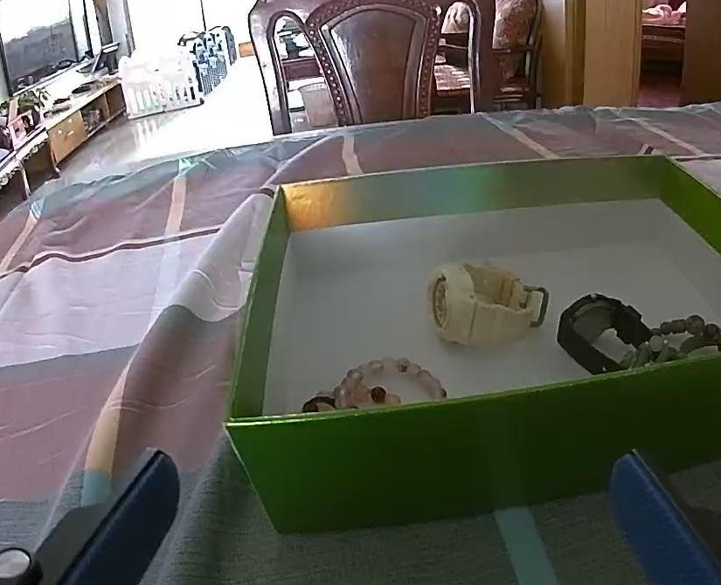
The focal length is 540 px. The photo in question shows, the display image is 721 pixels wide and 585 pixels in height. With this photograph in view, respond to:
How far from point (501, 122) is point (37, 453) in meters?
0.616

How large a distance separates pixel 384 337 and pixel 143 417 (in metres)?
0.145

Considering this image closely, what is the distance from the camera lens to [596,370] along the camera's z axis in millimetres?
260

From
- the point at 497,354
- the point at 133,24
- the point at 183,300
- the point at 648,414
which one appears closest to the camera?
the point at 648,414

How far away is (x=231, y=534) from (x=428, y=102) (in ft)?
2.914

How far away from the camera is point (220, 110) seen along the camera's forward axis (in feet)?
13.083

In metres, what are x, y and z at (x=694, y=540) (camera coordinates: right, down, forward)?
(0.053, 0.040, 0.067)

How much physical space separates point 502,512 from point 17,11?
4.675 meters

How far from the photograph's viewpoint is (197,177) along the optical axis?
0.587 metres

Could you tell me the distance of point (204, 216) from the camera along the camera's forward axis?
1.650 ft

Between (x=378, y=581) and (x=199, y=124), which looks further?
(x=199, y=124)

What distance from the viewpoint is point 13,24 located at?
3.162 metres

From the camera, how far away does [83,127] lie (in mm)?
3653

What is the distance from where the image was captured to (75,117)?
353.4 cm

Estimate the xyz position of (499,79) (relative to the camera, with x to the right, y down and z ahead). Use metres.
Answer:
(0.646, -1.014, 2.362)

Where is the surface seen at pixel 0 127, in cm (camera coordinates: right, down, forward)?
(-216.0, -98.7, 258.5)

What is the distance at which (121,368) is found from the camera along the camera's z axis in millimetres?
323

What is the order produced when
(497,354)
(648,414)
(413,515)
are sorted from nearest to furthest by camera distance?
1. (648,414)
2. (413,515)
3. (497,354)

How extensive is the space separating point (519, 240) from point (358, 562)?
249mm

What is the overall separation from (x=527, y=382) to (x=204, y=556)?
18.1 cm

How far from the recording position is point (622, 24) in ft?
6.030

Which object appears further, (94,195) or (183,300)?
(94,195)

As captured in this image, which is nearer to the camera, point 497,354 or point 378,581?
point 378,581
